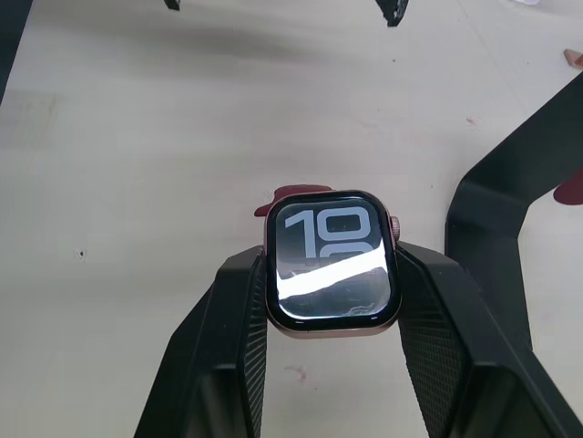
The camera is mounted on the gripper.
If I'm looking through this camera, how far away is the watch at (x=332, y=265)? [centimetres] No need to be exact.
9cm.

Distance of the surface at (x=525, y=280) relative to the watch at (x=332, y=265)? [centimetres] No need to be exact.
20cm.

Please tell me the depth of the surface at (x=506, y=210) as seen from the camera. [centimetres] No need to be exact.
23cm.

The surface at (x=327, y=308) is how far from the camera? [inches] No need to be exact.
3in.

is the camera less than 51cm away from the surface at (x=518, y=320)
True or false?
True.

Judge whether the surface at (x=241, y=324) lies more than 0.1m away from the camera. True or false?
False.

